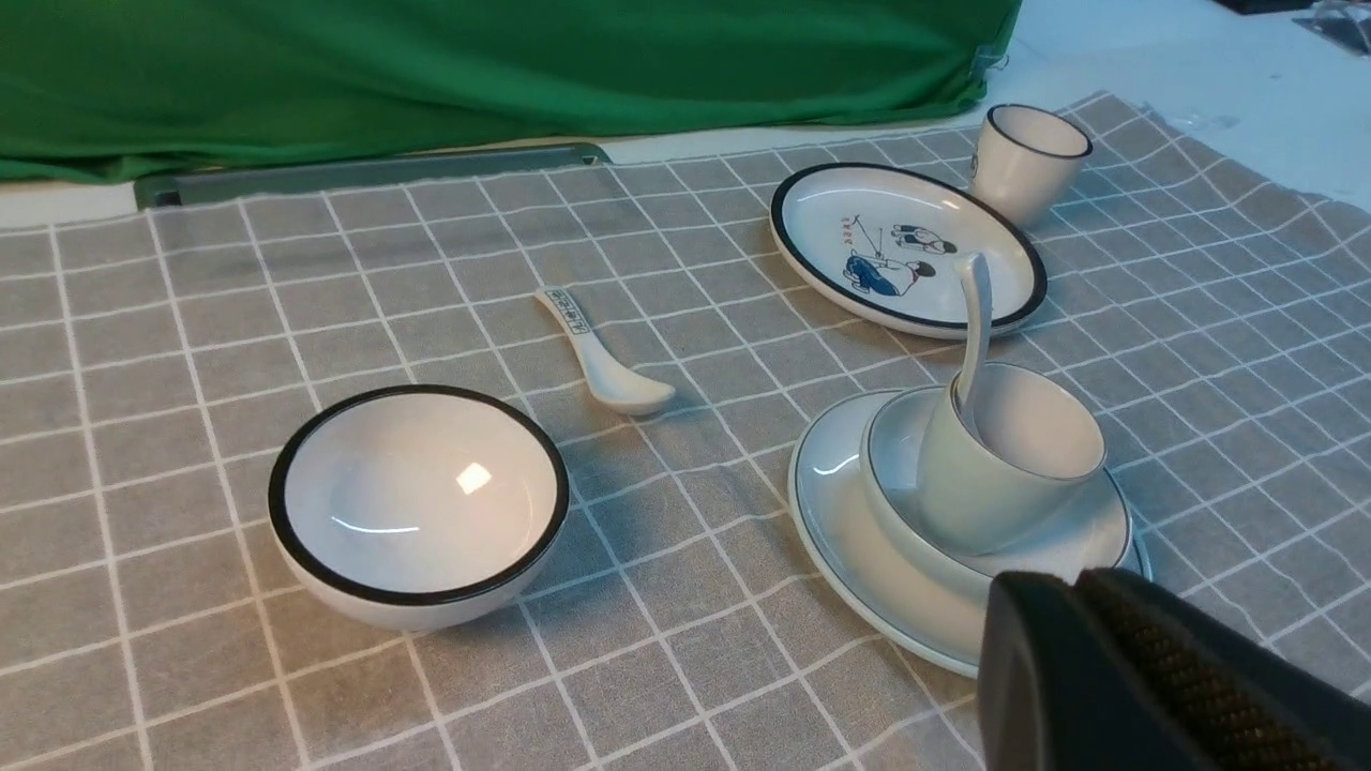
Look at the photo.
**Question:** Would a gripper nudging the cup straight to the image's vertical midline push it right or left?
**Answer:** Left

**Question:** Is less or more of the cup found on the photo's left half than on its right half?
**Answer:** Less

